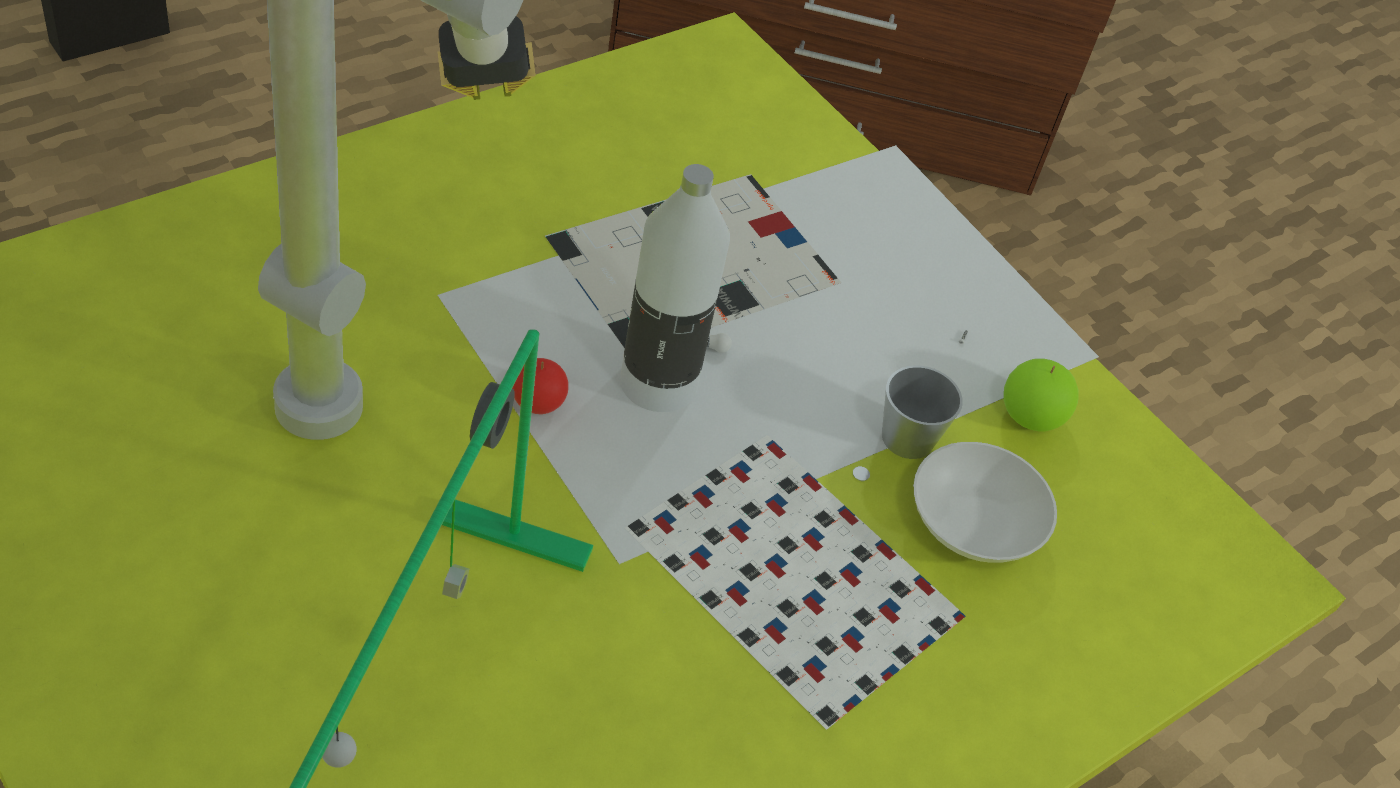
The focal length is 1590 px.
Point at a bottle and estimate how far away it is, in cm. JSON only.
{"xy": [675, 296], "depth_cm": 162.1}
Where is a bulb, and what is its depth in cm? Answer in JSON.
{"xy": [719, 342], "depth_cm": 181.4}
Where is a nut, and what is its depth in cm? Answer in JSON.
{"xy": [455, 581], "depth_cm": 135.3}
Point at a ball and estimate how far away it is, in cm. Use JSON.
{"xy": [340, 750], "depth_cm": 115.7}
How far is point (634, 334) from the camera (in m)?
1.70
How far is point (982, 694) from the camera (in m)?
1.58
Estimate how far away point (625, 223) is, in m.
1.95
